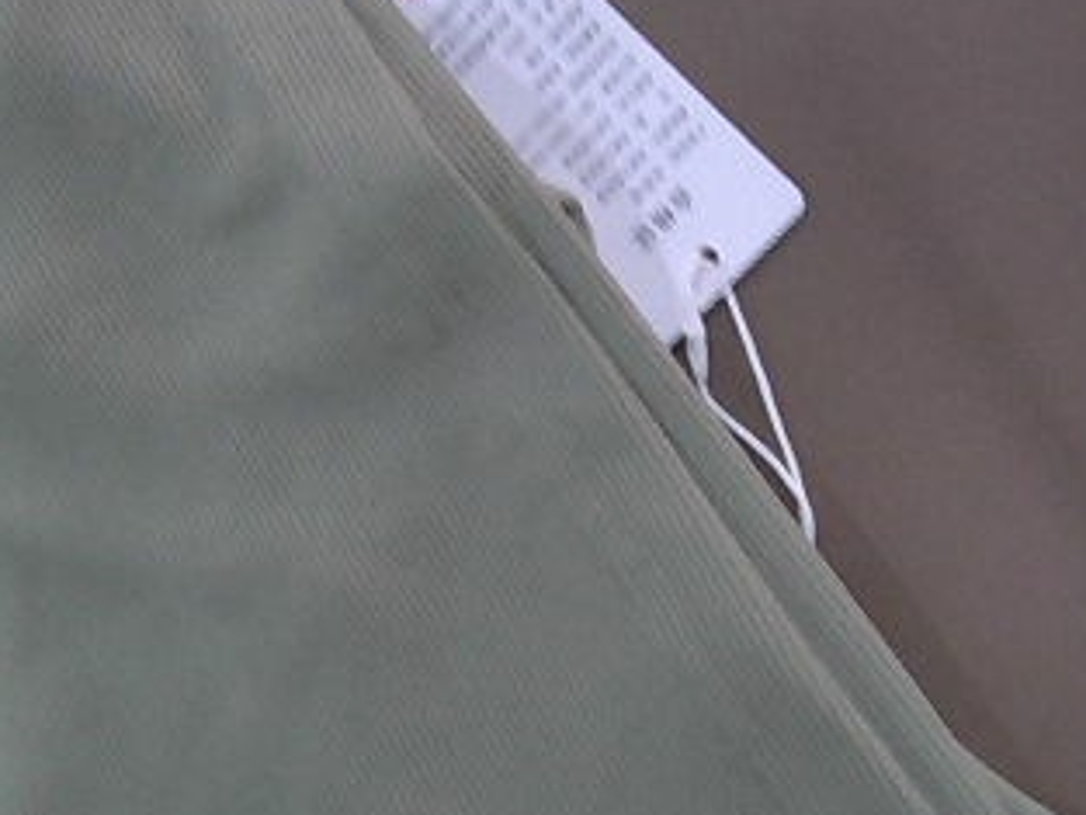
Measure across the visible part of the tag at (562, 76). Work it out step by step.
Real size ~ 3.0 cm
Edge pixels: (505, 134), (620, 19)
Size in the image = sqrt((620 - 505)**2 + (134 - 19)**2) = 163 px
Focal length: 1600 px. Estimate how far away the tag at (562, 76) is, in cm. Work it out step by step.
Distance = focal length * real size / size in the image = 1600 * 3.0 / 163 = 29.4 cm
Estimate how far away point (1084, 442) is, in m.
0.280
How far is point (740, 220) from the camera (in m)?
0.292
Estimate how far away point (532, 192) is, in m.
0.299
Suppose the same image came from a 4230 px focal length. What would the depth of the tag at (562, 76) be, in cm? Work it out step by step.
Distance = focal length * real size / size in the image = 4230 * 3.0 / 163 = 77.9 cm
